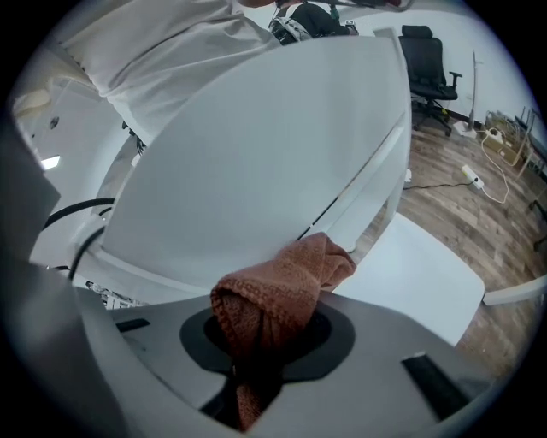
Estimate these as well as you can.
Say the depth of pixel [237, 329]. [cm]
Somewhere near 6 cm.
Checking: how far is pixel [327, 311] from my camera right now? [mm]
I'd estimate 60 mm.
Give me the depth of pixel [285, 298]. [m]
Depth: 0.06 m.
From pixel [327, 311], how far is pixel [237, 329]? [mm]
Somewhere around 51 mm.
